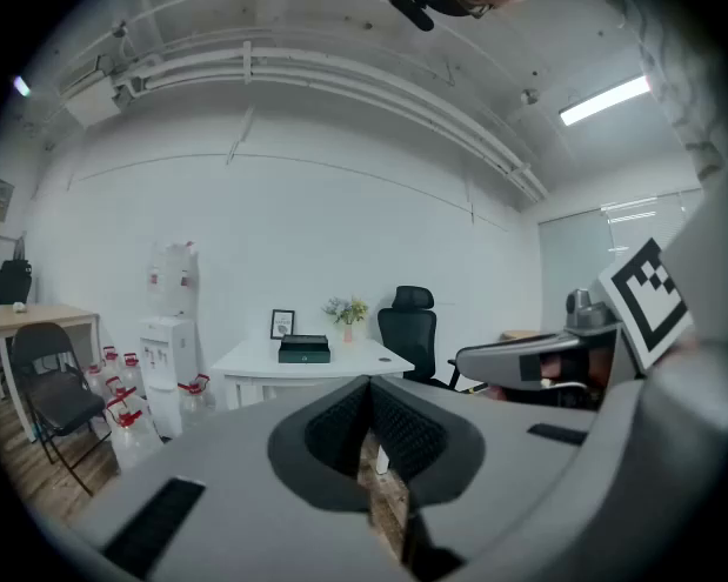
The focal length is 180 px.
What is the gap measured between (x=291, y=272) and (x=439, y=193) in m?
1.697

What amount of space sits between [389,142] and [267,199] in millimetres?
1360

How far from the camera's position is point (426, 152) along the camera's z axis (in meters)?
1.676

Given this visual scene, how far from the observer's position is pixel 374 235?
1432 mm

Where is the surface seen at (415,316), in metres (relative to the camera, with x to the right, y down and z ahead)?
(0.428, 0.215, 1.423)

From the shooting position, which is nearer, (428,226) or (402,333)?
(402,333)

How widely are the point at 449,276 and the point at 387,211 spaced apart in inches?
35.59

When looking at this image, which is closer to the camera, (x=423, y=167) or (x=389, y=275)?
(x=389, y=275)

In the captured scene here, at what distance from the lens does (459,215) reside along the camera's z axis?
1785 millimetres

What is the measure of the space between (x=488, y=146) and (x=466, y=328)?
210.4 cm

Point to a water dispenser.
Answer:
(167, 333)

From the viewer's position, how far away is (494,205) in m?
2.070

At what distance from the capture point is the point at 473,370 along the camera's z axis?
0.128m

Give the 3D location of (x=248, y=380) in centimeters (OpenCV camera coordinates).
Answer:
(-47.0, 36.7, 60.6)

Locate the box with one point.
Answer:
(304, 349)

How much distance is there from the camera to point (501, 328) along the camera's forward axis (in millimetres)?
2036

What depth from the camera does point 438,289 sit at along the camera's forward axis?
1.644m

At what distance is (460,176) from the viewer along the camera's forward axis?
184.5 centimetres

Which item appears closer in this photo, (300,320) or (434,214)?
(300,320)
